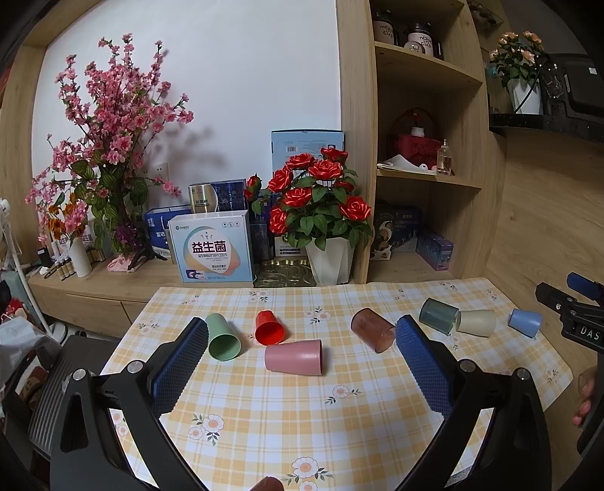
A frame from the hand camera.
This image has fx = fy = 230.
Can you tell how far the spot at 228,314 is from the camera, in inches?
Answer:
22.9 in.
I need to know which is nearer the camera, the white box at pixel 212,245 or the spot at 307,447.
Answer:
The spot at 307,447.
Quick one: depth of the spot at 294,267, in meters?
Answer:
0.876 m.
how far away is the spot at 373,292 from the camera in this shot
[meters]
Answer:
0.671 m.
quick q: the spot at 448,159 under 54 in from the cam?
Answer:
Yes.
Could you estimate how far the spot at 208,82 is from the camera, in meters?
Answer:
0.733 m.
